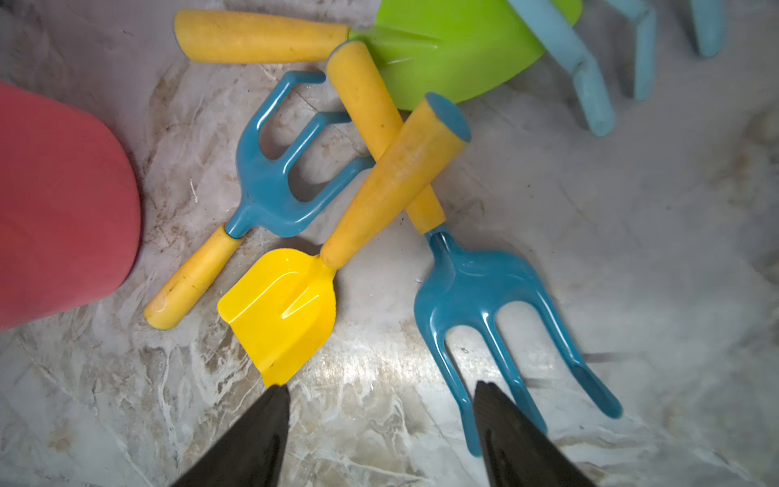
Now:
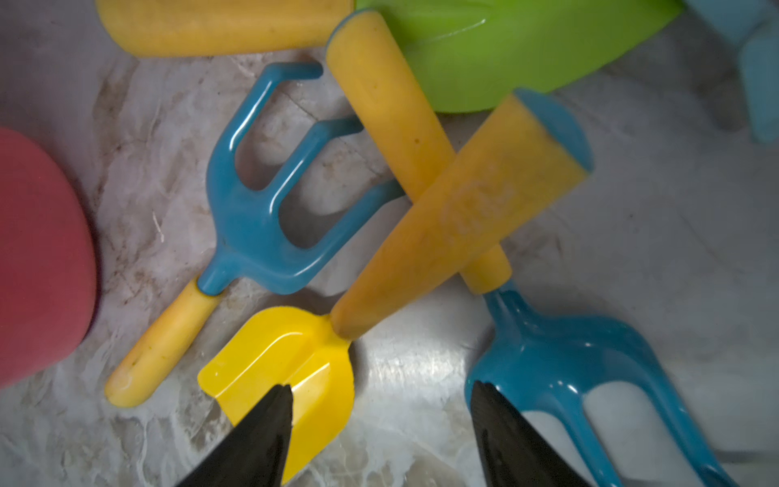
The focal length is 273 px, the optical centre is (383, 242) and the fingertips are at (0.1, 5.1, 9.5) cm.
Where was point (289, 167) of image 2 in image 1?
[297, 144]
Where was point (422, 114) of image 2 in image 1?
[387, 109]
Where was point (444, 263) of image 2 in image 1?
[391, 198]
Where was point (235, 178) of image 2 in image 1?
[258, 150]
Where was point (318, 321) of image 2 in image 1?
[311, 260]
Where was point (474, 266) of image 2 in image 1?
[418, 212]
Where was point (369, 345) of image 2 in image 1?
[348, 281]
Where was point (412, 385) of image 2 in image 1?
[379, 312]
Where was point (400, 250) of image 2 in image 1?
[366, 192]
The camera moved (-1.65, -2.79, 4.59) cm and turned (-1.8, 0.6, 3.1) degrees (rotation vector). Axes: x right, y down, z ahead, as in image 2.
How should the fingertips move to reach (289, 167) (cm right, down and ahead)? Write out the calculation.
In image 1: (297, 144)
Lens distortion: small, but non-square pixels can throw off triangulation
Estimated depth ≈ 11.5 cm
Right of the camera ≈ -3.9 cm
Down from the camera ≈ -2.9 cm
From the fingertips = (right, down, depth) − fingertips = (-3.9, -2.9, 11.5) − (0.1, 5.1, 9.5) = (-4.0, -8.0, 2.0) cm
Is that point where the fingertips would close? no
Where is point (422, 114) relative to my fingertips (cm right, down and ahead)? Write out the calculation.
In image 1: (387, 109)
Lens distortion: small
Without the rotation = (387, 109) rotated by (1.8, -0.6, -3.1) degrees = (377, 98)
Shift in x = 377 − 422 = -45 px
Pixels from centre = 377 − 383 = -6 px
Depth = (focal length × move right − pixels from centre × move ahead) / shift = (273 × (-1.65) − (-6) × 4.59) / (-45) = (-450.45 − (-27.54)) / (-45) = -422.91 / (-45) = 9.4 cm
Right of the camera ≈ 1.3 cm
Down from the camera ≈ -4.1 cm
From the fingertips = (right, down, depth) − fingertips = (1.3, -4.1, 9.4) − (0.1, 5.1, 9.5) = (1.2, -9.2, -0.1) cm
Is that point where the fingertips would close? no
